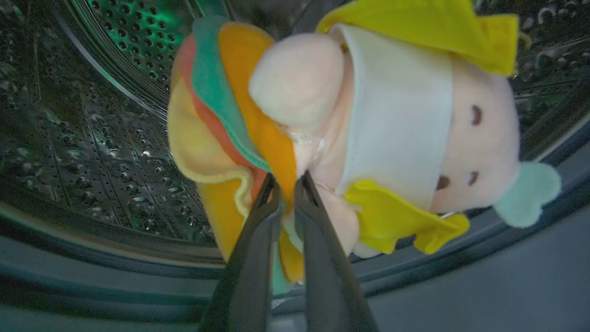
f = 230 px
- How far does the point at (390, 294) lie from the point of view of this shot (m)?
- about 0.144 meters
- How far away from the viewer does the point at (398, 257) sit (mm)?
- about 159 millimeters
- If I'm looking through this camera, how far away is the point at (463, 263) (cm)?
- about 13.6 centimeters
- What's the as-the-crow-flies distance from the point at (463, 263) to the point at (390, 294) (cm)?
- about 5.0 centimeters
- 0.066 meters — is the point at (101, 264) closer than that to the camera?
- no
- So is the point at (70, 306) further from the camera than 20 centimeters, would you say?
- no
